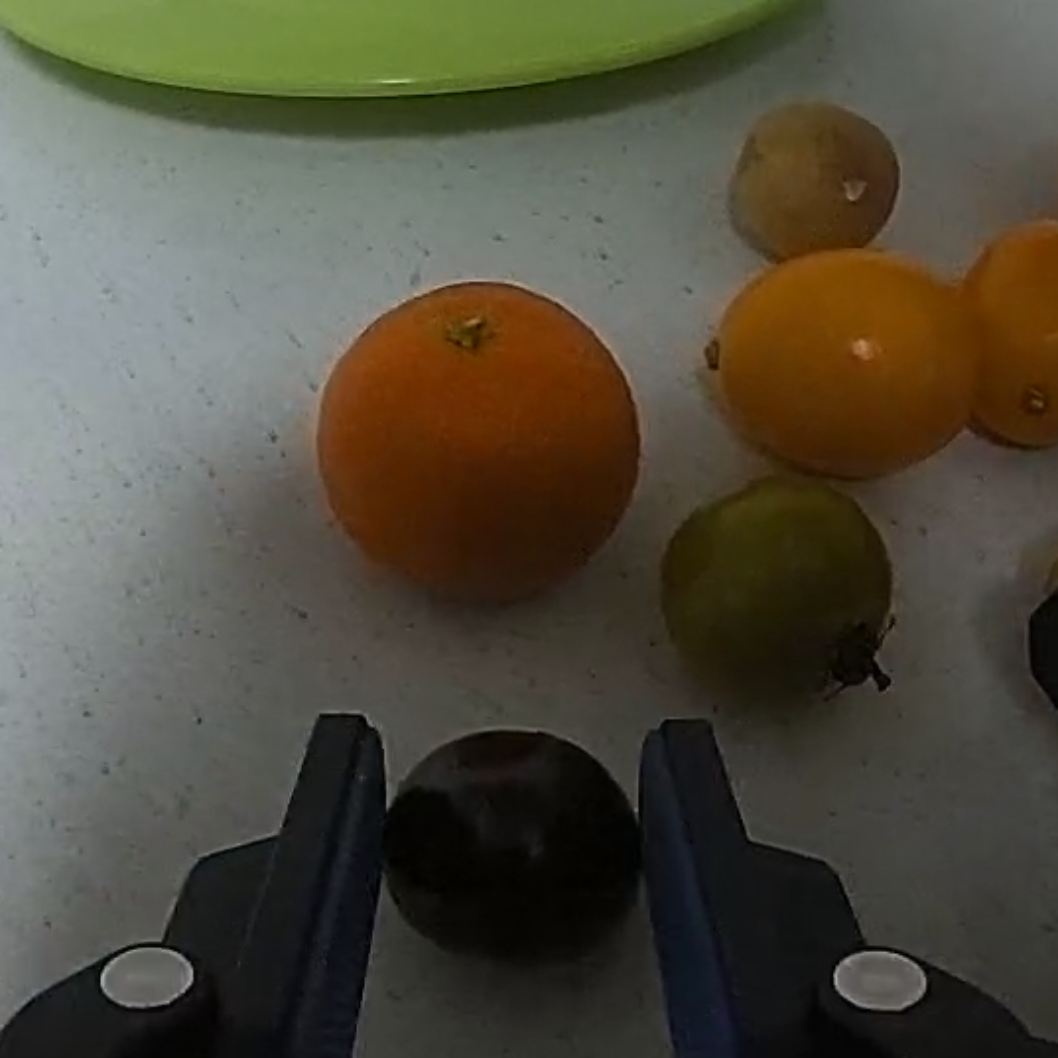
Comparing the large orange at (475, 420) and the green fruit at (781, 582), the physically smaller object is the green fruit.
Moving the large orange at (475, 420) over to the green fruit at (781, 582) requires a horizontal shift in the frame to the right.
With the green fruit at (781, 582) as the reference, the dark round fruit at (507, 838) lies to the left in the picture.
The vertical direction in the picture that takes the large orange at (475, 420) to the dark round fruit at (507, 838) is down.
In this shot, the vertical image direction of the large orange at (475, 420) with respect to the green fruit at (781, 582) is up.
